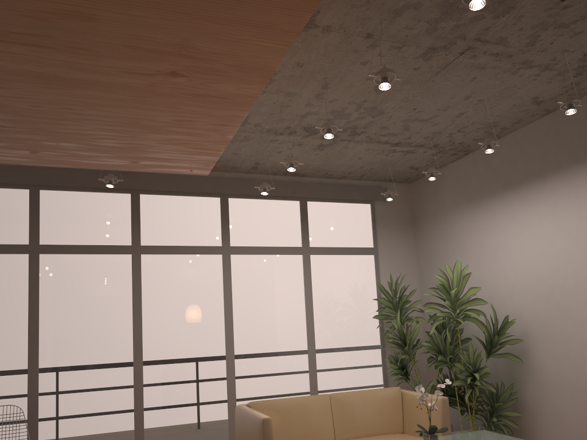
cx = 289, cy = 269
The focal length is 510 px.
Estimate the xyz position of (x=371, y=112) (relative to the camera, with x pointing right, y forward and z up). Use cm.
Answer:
(75, 460, 142)

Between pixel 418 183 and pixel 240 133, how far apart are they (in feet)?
9.64

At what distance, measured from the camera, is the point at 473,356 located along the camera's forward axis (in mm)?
4976

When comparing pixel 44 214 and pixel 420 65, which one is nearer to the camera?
pixel 420 65

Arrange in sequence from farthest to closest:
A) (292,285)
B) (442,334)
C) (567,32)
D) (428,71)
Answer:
(292,285), (442,334), (428,71), (567,32)

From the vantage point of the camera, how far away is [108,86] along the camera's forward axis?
90.3 inches

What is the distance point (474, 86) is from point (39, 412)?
5100 millimetres

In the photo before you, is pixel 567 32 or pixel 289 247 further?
pixel 289 247

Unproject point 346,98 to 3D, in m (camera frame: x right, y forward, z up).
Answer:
(0.48, 4.29, 1.45)

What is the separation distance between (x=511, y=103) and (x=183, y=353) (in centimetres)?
416

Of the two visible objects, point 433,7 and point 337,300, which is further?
point 337,300

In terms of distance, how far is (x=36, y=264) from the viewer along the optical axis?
5.26 m

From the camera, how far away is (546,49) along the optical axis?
144 inches

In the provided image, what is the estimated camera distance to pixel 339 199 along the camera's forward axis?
6.59 metres

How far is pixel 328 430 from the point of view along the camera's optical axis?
480 cm

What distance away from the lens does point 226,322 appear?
5867 millimetres

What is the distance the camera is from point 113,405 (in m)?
5.34

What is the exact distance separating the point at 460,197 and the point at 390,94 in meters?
2.24

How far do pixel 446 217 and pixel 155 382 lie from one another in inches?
157

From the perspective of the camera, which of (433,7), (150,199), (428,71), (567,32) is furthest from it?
(150,199)

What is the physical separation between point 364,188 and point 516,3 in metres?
3.65

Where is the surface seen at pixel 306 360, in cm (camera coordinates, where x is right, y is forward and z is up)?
(21, 615, -111)

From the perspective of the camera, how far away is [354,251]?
656 centimetres
